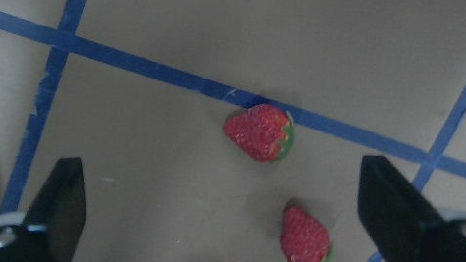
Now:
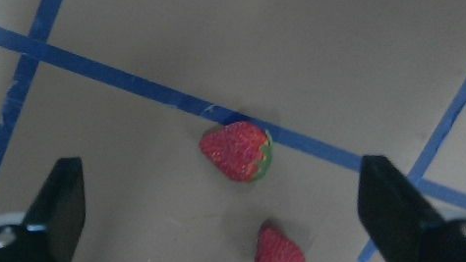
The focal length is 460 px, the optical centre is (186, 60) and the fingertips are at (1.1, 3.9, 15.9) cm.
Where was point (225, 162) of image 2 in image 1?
[249, 143]
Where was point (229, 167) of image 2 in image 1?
[253, 147]
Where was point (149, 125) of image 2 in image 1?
[175, 110]
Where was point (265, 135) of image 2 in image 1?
[287, 117]
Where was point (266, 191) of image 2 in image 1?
[290, 171]
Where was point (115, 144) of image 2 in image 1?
[143, 130]
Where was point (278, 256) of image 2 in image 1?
[303, 233]
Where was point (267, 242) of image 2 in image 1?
[292, 221]
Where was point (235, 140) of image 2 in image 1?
[257, 122]
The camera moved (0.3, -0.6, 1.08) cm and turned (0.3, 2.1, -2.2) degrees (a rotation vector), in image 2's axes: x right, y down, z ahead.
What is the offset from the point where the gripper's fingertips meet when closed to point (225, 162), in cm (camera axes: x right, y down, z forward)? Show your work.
In image 1: (249, 143)
Lens distortion: small
Without the rotation = (249, 143) rotated by (-0.3, -2.1, 2.2) degrees = (229, 147)
Disparity in y = 147 − 162 = -15 px
Pixels from centre = 147 − 60 = 87 px
Depth = (focal length × move down − pixels from centre × move ahead) / disparity = (460 × (-0.6) − 87 × 1.08) / (-15) = (-276 − 93.96) / (-15) = -369.96 / (-15) = 24.7 cm
Right of the camera = (x − centre x) × depth / focal length = (225 − 186) × 24.7 / 460 = 2.1 cm
Down from the camera = (y − centre y) × depth / focal length = (162 − 60) × 24.7 / 460 = 5.5 cm
From the fingertips = (right, down, depth) − fingertips = (2.1, 5.5, 24.7) − (1.1, 3.9, 15.9) = (1.0, 1.6, 8.8) cm
Between the fingers? no
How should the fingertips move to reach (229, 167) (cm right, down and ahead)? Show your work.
In image 1: (253, 147)
Lens distortion: small
Without the rotation = (253, 147) rotated by (-0.3, -2.1, 2.2) degrees = (233, 151)
Disparity in y = 151 − 167 = -16 px
Pixels from centre = 151 − 60 = 91 px
Depth = (focal length × move down − pixels from centre × move ahead) / disparity = (460 × (-0.6) − 91 × 1.08) / (-16) = (-276 − 98.28) / (-16) = -374.28 / (-16) = 23.4 cm
Right of the camera = (x − centre x) × depth / focal length = (229 − 186) × 23.4 / 460 = 2.2 cm
Down from the camera = (y − centre y) × depth / focal length = (167 − 60) × 23.4 / 460 = 5.4 cm
From the fingertips = (right, down, depth) − fingertips = (2.2, 5.4, 23.4) − (1.1, 3.9, 15.9) = (1.1, 1.5, 7.5) cm
Between the fingers? no
